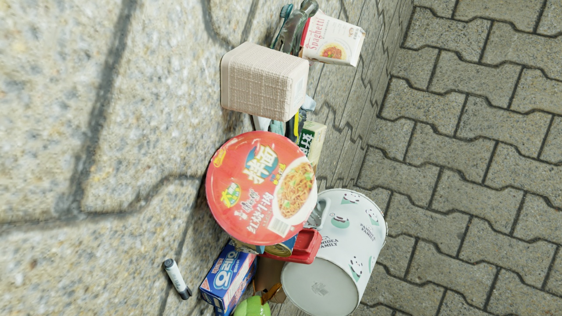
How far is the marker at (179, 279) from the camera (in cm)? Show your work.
Edges: (166, 259), (188, 298)
True size across the line of sight ≈ 7.3 cm
Size in pixels = √((188 − 166)² + (298 − 259)²) = 45 px
Focal length ≈ 400 px
Depth = focal length × true size ÷ size in pixels = 400 × 7.3 ÷ 45 = 64.9 cm
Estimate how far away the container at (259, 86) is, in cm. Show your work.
Edges: (220, 71), (306, 91)
True size across the line of sight ≈ 13.6 cm
Size in pixels = √((306 − 220)² + (91 − 71)²) = 88 px
Depth = focal length × true size ÷ size in pixels = 400 × 13.6 ÷ 88 = 61.8 cm
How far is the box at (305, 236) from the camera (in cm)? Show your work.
Edges: (267, 258), (328, 198)
True size across the line of sight ≈ 19.5 cm
Size in pixels = √((328 − 267)² + (258 − 198)²) = 86 px
Depth = focal length × true size ÷ size in pixels = 400 × 19.5 ÷ 86 = 90.7 cm
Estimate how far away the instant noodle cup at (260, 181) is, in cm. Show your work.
Edges: (260, 130), (261, 245)
True size across the line of sight ≈ 19.8 cm
Size in pixels = √((261 − 260)² + (245 − 130)²) = 115 px
Depth = focal length × true size ÷ size in pixels = 400 × 19.8 ÷ 115 = 68.9 cm
